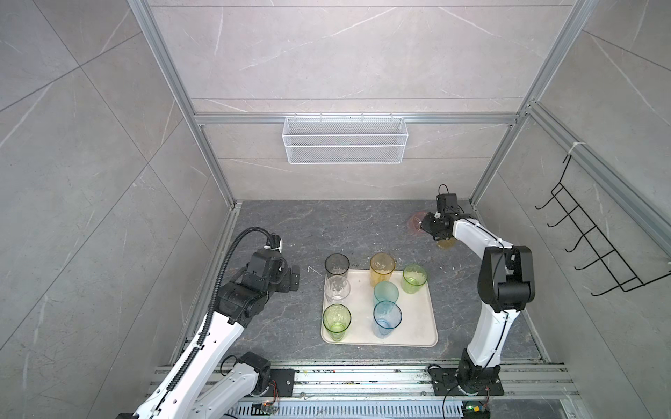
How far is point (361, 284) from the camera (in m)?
0.955
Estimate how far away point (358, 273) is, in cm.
98.4
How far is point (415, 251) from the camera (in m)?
1.052
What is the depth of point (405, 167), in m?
1.129
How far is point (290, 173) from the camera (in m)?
1.149
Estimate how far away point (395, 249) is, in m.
1.065
